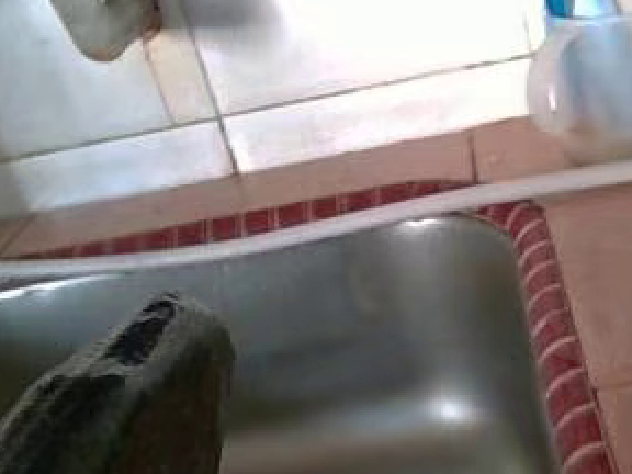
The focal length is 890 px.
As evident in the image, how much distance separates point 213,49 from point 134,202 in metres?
0.107

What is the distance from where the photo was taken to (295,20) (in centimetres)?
52.1

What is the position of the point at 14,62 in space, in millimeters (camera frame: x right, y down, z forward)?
(-174, -102, 551)

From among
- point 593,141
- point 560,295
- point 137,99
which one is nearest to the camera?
point 560,295

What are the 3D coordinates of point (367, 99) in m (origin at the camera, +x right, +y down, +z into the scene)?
(0.033, -0.082, 0.535)

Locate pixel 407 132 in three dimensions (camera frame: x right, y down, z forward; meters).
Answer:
(0.057, -0.064, 0.541)

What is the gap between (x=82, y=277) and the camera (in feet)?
1.654

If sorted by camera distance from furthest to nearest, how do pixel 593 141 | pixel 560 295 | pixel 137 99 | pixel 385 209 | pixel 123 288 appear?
1. pixel 137 99
2. pixel 123 288
3. pixel 385 209
4. pixel 593 141
5. pixel 560 295

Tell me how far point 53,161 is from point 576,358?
0.380 m

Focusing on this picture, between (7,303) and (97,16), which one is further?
(7,303)

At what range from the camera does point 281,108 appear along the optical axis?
544 mm

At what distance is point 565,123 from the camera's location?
16.28 inches

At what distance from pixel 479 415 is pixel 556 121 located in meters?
0.168

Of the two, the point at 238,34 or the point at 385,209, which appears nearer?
the point at 385,209

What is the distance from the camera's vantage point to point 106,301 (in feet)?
1.665

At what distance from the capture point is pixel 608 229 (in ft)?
1.245

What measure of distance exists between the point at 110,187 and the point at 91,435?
520 millimetres

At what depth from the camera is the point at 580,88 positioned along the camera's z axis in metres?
0.404

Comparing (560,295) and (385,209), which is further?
(385,209)

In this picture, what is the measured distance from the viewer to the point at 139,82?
1.797 feet

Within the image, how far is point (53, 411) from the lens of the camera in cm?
7.4

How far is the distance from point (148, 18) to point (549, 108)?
0.748 ft

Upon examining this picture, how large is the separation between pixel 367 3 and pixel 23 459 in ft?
1.541
